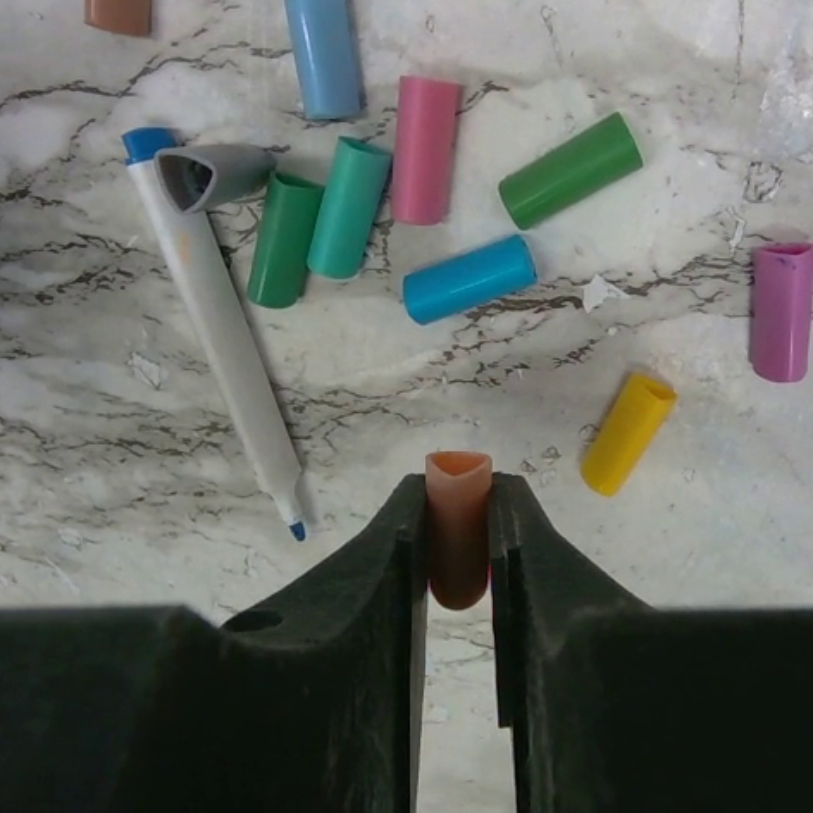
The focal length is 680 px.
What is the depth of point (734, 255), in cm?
15.6
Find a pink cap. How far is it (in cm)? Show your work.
Location: (419, 179)
Edges: (415, 222), (431, 80)
Apparent size = sqrt((431 - 415)^2 + (222 - 80)^2) = 143 px
Actual size ≈ 2.9 cm
Distance = focal length * actual size / apparent size = 680 * 2.9 / 143 = 13.8 cm
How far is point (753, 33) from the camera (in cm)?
13.8
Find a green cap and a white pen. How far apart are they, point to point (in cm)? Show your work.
Green cap: at (278, 274), depth ≈ 15.9 cm
White pen: at (186, 240), depth ≈ 16.0 cm
Gap in the image plane ≈ 2.4 cm
Depth gap = 16.0 - 15.9 = 0.1 cm
Distance = sqrt(gap in the image plane^2 + depth gap^2) = sqrt(2.4^2 + 0.1^2) = 2.4 cm
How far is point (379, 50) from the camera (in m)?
0.147
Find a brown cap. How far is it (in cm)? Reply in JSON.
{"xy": [124, 21], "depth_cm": 14.5}
